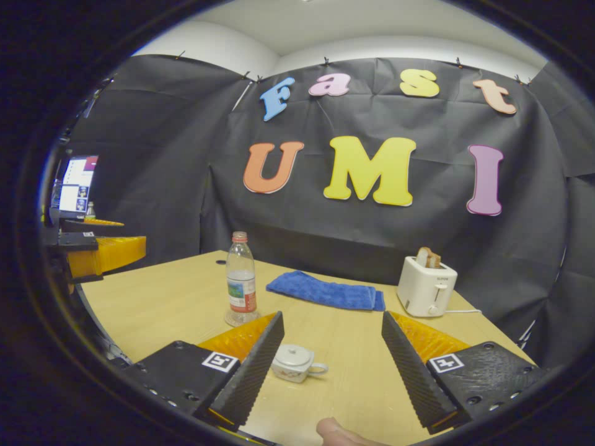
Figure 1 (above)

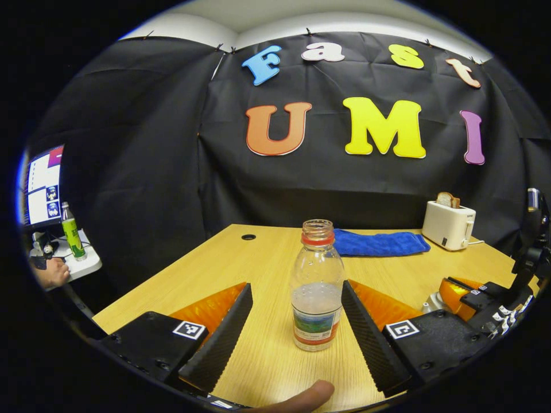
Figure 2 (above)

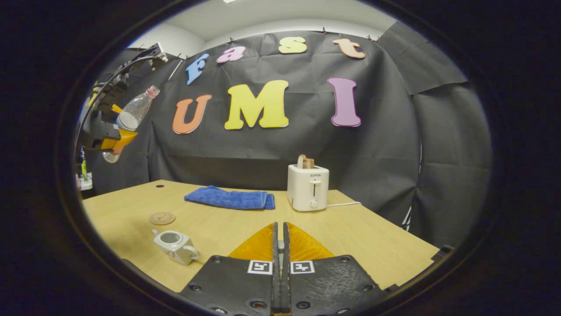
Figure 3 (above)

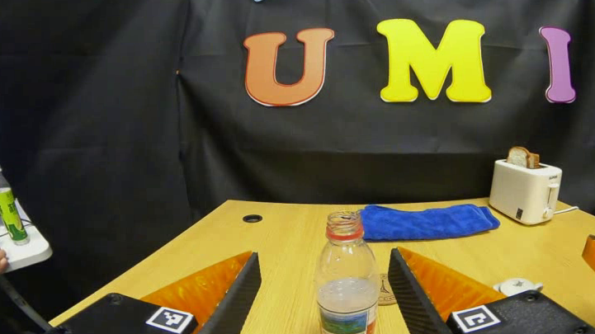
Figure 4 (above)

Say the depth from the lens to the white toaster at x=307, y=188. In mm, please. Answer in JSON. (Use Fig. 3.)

{"value_mm": 462}

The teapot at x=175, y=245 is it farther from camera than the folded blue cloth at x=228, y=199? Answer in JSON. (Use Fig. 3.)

{"value": false}

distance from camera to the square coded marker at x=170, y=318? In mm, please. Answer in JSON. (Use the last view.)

{"value_mm": 74}

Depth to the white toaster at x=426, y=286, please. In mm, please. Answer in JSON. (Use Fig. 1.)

{"value_mm": 434}

